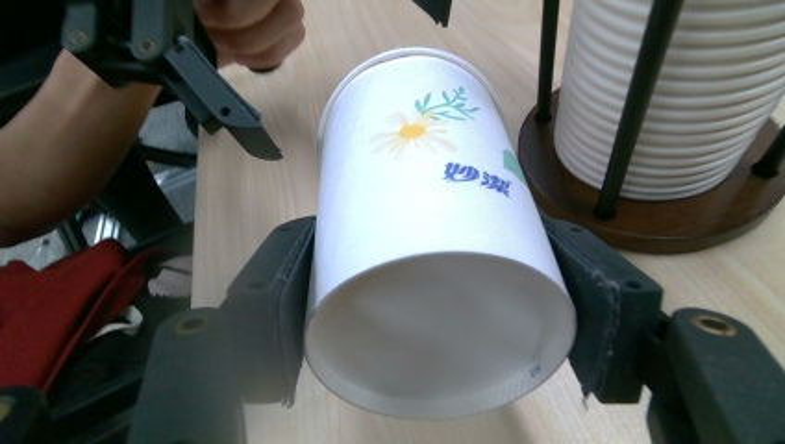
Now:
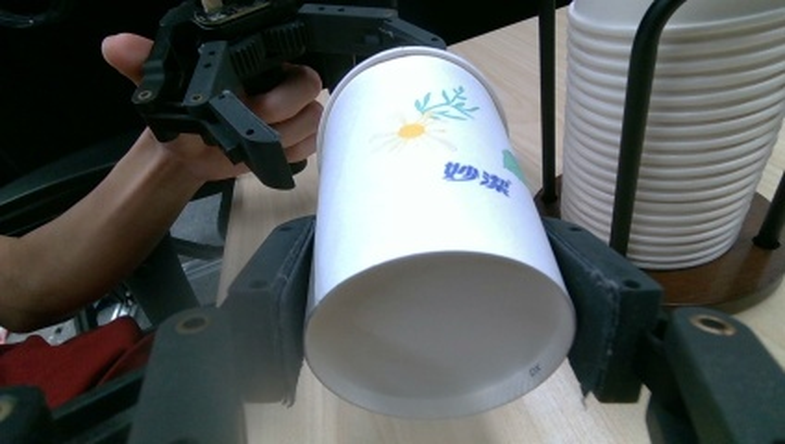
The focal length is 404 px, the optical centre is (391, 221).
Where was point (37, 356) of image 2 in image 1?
[25, 281]
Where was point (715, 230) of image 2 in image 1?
[717, 161]
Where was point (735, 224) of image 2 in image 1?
[738, 154]
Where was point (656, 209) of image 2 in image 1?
[659, 142]
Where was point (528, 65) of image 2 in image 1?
out of view
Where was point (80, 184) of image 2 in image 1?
[31, 96]
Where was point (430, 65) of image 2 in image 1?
moved
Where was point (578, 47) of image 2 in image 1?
out of view
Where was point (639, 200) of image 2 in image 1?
[644, 131]
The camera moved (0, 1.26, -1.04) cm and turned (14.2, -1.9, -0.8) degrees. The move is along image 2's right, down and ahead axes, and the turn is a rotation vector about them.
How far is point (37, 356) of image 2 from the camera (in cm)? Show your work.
In image 1: (25, 281)
Lens distortion: small
Without the rotation = (25, 281) rotated by (-14.2, 1.9, 0.8) degrees = (23, 381)
Disparity in y = 381 - 356 = 25 px
Pixels from centre = 381 - 221 = 160 px
Depth = (focal length * move down - pixels from centre * move ahead) / disparity = (404 * 1.26 - 160 * (-1.04)) / 25 = (509.04 - (-166.4)) / 25 = 675.44 / 25 = 27.0 cm
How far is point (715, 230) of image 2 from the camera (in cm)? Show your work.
In image 1: (717, 161)
Lens distortion: small
Without the rotation = (717, 161) rotated by (-14.2, 1.9, 0.8) degrees = (738, 266)
Disparity in y = 266 - 230 = 36 px
Pixels from centre = 266 - 221 = 45 px
Depth = (focal length * move down - pixels from centre * move ahead) / disparity = (404 * 1.26 - 45 * (-1.04)) / 36 = (509.04 - (-46.8)) / 36 = 555.84 / 36 = 15.4 cm
